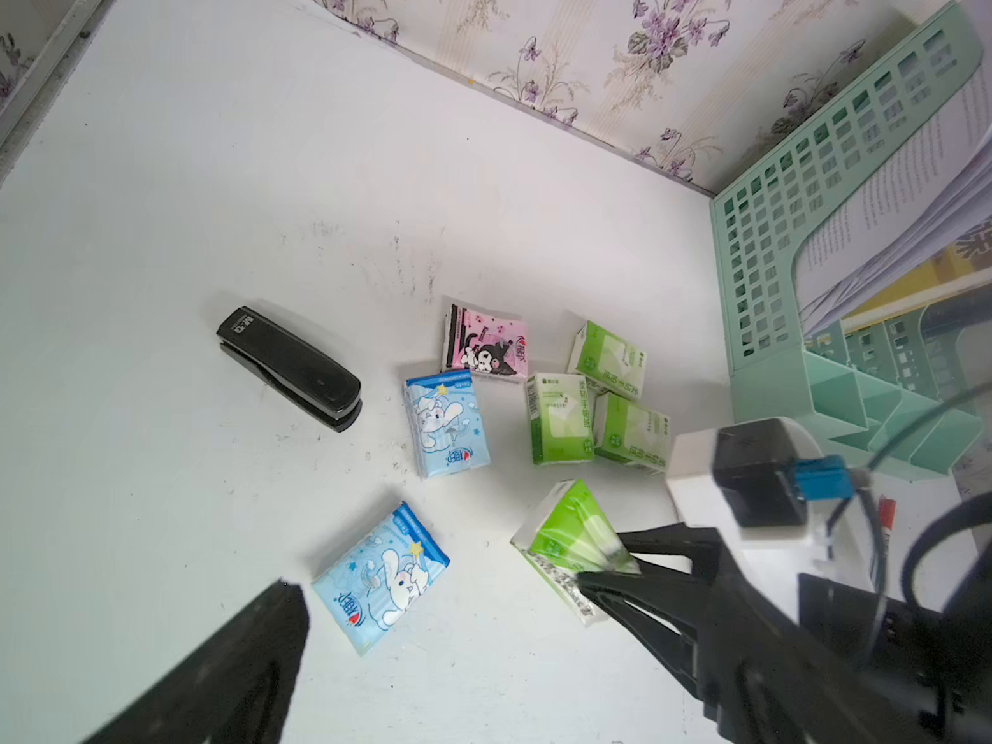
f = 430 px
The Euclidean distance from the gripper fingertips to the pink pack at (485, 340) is 28.2 centimeters.
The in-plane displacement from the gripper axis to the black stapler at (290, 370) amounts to 14.8 centimeters left and 5.1 centimeters down.
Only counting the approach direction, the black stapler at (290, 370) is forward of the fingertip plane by 19.2 centimeters.
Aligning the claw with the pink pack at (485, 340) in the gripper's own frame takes 2.2 centimeters left and 6.7 centimeters down.
